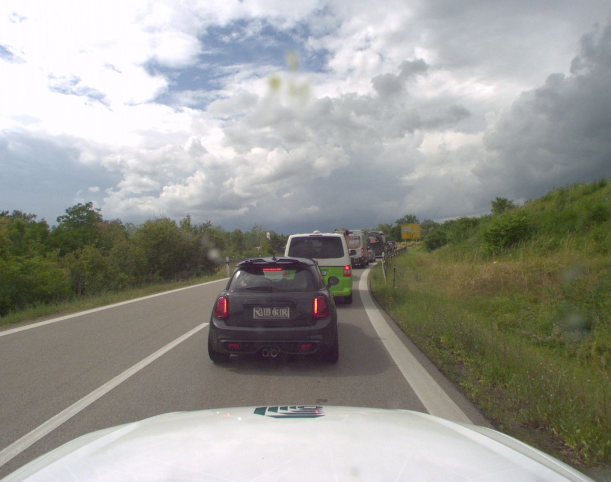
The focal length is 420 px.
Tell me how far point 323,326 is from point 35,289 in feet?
51.0

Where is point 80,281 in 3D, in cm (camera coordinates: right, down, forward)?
(-1132, 202, 2039)

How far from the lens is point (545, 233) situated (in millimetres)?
22481

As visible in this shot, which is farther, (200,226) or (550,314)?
(200,226)

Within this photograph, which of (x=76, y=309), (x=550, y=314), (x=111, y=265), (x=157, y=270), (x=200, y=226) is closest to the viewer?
(x=550, y=314)

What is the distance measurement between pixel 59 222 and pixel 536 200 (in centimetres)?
7033

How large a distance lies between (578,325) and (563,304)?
54 cm

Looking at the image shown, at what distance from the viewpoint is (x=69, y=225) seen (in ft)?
229

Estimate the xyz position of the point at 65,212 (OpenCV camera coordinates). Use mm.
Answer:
(-41148, -4786, 69626)

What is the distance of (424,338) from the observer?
7.22 m

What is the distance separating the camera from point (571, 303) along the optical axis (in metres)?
8.24

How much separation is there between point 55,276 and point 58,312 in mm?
9804

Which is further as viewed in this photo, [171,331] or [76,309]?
[76,309]

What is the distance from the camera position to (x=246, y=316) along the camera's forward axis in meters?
5.38

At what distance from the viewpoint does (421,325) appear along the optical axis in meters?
8.27

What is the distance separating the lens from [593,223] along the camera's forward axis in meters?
19.6

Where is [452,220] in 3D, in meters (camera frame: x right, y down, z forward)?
(23.82, -3.27, 70.33)

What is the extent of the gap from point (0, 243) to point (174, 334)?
1714 centimetres

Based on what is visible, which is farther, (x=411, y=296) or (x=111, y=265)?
(x=111, y=265)

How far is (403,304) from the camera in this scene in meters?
10.5

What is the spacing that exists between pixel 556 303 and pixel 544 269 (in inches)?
153

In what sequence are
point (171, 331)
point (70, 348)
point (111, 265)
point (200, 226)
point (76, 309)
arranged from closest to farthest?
point (70, 348) < point (171, 331) < point (76, 309) < point (111, 265) < point (200, 226)

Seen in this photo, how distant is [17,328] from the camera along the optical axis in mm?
8156
